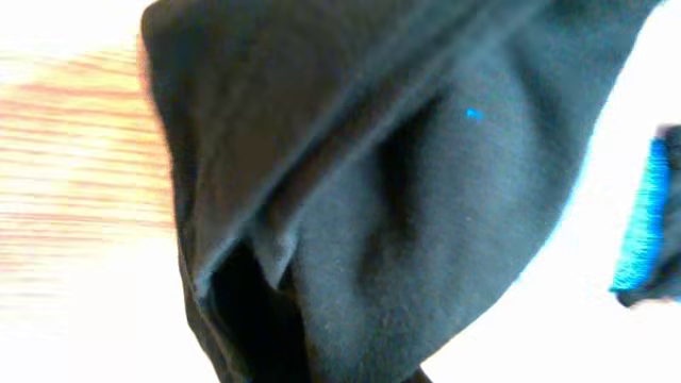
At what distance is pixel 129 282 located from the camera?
0.694 ft

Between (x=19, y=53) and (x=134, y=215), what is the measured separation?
99mm

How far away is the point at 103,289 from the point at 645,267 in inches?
19.02

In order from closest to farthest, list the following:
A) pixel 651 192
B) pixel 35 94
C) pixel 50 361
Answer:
pixel 35 94
pixel 50 361
pixel 651 192

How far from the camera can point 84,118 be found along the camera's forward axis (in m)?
0.190

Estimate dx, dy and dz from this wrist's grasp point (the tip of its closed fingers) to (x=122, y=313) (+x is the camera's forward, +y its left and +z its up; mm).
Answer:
(117, 136, -41)

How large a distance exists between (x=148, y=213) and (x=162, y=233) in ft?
0.050

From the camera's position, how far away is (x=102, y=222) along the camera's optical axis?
0.659 ft

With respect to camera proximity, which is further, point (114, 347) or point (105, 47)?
point (114, 347)

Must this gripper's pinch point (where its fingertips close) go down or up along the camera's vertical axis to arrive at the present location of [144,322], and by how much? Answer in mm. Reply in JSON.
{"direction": "down", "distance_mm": 50}

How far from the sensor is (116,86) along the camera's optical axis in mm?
194

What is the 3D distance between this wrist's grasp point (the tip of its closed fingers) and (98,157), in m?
0.179

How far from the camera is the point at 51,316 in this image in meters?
0.197

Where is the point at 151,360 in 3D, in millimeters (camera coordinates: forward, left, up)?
(224, 125, -110)

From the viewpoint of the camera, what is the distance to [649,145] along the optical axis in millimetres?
348

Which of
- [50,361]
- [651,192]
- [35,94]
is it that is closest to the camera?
[35,94]

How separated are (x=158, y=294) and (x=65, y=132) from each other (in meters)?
0.109

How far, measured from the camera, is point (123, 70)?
194 millimetres

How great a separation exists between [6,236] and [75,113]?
0.075m

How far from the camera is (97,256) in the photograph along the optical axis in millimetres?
202

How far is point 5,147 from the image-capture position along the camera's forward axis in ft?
0.584

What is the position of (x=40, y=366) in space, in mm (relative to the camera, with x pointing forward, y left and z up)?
(199, 175, -101)

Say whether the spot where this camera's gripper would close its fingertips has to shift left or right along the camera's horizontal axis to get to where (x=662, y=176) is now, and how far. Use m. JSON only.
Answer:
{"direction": "right", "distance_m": 0.327}

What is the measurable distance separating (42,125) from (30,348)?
0.127 meters

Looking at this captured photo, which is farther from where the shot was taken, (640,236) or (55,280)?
(640,236)

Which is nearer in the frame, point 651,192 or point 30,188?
point 30,188

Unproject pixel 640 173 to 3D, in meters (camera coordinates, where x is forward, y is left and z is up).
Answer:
(0.348, -0.303, 0.019)
